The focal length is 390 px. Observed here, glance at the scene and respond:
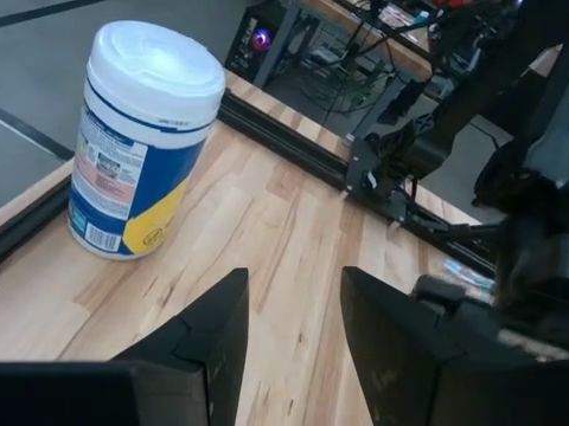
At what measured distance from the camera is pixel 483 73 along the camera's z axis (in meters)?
0.519

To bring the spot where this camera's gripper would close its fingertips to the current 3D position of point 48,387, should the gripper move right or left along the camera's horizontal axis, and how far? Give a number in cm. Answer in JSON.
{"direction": "left", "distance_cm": 2.6}

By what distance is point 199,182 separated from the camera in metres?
0.540

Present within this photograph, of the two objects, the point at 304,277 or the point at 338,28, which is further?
the point at 338,28

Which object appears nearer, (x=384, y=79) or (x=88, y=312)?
(x=88, y=312)

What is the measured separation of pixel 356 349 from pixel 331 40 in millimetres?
3310

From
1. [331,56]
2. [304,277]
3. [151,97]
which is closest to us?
[151,97]

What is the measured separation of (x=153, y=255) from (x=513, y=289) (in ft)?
1.138

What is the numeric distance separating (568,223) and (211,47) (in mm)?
2980

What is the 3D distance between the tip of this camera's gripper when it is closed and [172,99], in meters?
0.214

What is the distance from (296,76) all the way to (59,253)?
2.435 m

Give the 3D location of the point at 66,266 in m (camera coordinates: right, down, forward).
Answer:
(-0.217, 0.054, 0.369)

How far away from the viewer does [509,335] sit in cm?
29.1

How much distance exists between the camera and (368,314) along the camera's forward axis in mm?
86

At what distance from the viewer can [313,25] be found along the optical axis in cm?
273.3

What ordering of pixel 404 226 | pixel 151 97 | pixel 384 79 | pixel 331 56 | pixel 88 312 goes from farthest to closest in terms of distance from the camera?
pixel 331 56
pixel 384 79
pixel 404 226
pixel 88 312
pixel 151 97

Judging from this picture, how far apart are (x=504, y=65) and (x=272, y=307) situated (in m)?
0.420

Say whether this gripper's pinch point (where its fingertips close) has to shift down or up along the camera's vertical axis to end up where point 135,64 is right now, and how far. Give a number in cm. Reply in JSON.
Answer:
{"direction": "up", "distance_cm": 12.7}

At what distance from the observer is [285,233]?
552mm

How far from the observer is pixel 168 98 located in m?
0.276

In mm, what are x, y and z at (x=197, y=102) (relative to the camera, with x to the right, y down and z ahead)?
(-67, -85, 291)

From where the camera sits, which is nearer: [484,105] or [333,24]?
[484,105]

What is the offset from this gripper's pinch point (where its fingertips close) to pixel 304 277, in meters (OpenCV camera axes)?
(0.021, 0.066, 0.401)

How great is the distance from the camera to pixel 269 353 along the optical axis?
0.411 metres

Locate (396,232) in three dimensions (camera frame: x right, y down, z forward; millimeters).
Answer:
(197, 35, 689)

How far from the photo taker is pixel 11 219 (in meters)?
0.353

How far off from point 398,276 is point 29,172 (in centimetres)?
146.9
